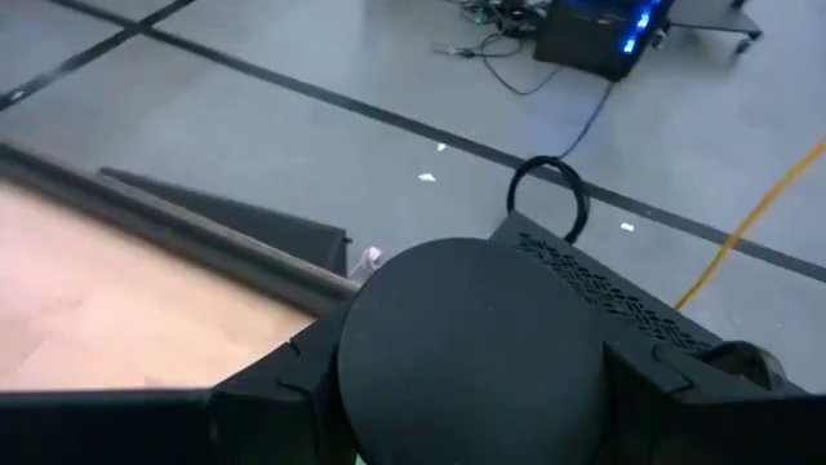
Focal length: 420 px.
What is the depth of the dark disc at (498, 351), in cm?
7.4
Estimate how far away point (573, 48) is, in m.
1.983
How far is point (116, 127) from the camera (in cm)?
146.5
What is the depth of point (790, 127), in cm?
193.3
